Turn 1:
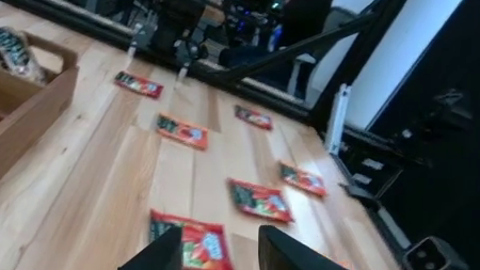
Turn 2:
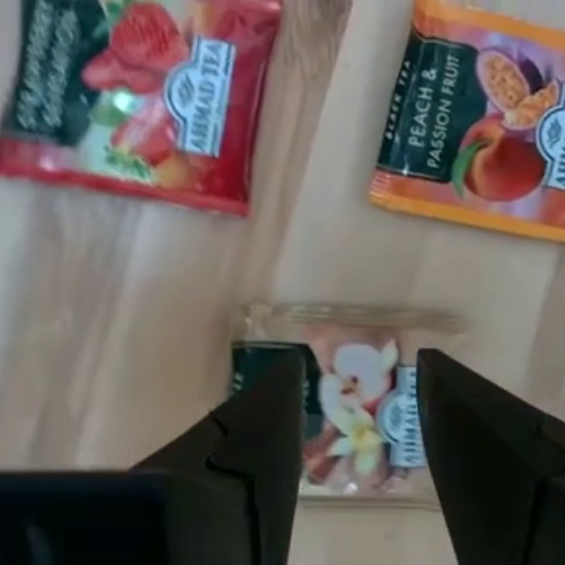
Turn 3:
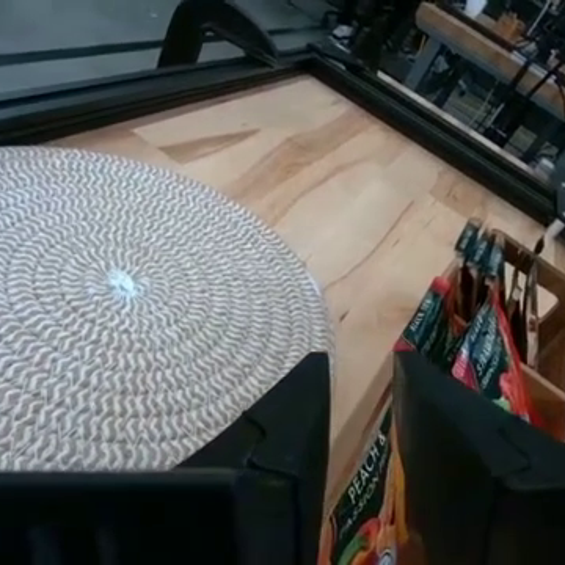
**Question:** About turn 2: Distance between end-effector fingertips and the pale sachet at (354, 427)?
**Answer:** Distance from the fingertips to the pale sachet at (354, 427): 6.2 cm.

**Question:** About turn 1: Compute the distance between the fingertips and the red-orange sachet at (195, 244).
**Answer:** The red-orange sachet at (195, 244) is located 20.2 cm from the end effector's fingertips.

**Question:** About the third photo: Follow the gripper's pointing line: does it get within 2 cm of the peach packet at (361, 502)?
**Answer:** Nope

